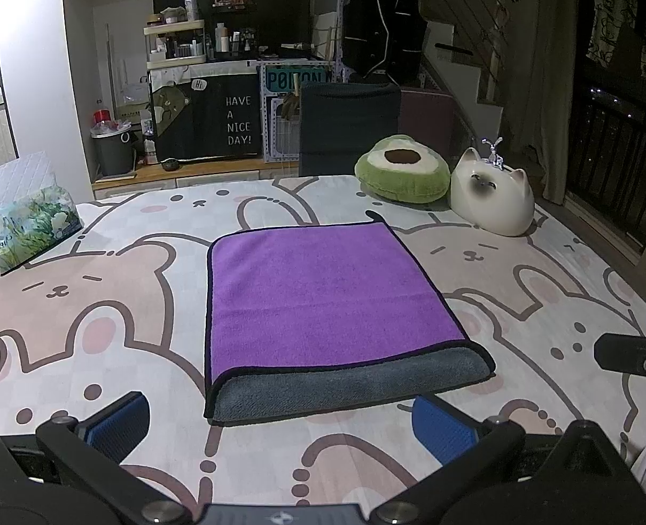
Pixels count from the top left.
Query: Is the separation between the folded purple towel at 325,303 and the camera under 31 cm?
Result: No.
